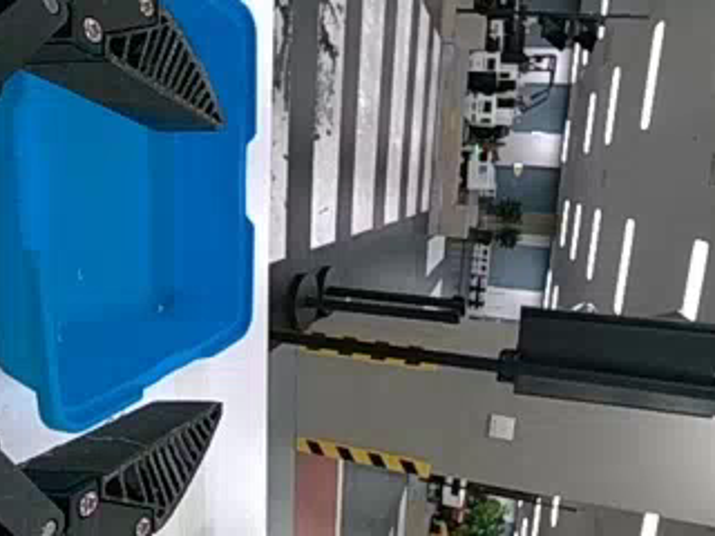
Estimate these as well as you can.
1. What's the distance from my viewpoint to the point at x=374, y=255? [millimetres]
4217
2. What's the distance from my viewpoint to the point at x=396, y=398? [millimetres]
2641
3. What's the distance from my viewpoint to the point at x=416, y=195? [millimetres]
5649
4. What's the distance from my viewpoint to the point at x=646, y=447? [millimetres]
2274
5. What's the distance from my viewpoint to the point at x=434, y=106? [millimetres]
6181
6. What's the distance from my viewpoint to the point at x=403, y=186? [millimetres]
4968
